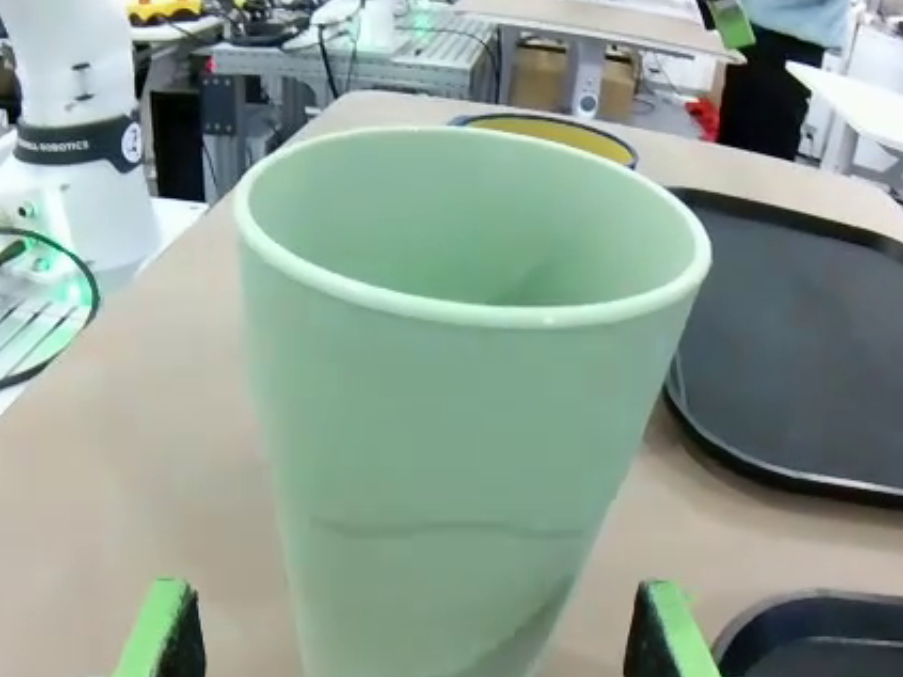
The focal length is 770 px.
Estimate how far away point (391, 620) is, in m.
0.152
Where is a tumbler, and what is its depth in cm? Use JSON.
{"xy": [464, 473], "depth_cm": 12.1}
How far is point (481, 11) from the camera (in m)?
1.537
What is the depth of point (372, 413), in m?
0.117
